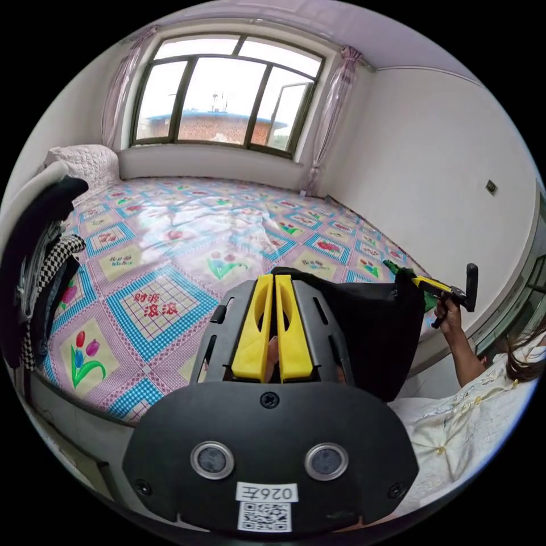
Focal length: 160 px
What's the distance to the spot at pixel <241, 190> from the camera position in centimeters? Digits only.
144.8
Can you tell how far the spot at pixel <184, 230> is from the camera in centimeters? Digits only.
69.3
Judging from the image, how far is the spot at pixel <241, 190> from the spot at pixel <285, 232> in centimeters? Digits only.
89.6
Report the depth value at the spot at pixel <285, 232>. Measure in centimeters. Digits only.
92.0
